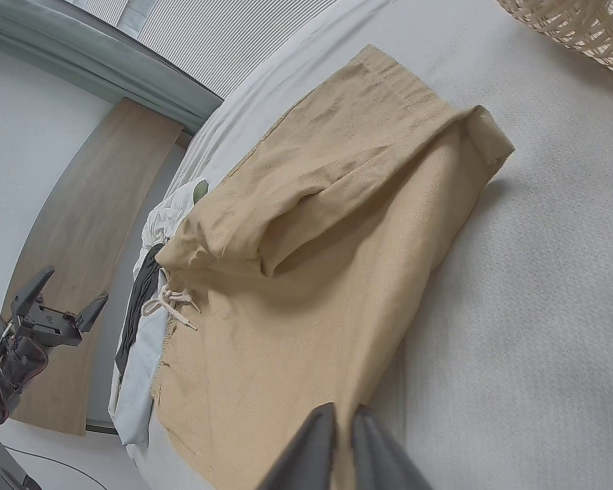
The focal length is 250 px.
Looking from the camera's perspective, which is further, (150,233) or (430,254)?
(150,233)

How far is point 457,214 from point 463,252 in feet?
0.06

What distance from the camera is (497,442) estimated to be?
0.06 metres

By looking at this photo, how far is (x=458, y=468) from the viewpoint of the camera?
63 mm

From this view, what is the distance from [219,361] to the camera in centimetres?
19.8

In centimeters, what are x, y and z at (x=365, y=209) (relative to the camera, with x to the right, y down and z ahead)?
(3.3, -2.0, 13.8)

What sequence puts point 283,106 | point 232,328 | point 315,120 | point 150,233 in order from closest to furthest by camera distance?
point 232,328, point 315,120, point 283,106, point 150,233

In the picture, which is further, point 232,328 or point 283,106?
point 283,106

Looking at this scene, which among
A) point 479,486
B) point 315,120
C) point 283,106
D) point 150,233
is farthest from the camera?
point 150,233

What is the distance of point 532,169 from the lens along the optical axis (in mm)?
85

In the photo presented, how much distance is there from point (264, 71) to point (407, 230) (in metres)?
0.89

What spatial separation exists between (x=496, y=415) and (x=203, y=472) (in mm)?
258

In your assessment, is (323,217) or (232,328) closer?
(323,217)

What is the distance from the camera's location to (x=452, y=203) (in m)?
0.10

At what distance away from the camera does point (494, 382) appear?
69 mm

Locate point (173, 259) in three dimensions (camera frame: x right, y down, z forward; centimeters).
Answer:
(-15.4, 1.4, 27.6)

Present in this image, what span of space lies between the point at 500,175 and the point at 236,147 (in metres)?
0.48

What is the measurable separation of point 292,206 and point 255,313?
0.351 ft

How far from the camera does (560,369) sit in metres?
0.05

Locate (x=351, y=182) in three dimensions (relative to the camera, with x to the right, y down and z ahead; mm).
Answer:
(23, -33, 129)

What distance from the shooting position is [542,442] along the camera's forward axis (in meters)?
0.05

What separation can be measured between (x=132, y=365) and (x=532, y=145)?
64.0 centimetres

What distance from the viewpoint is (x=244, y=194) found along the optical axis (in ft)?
0.68
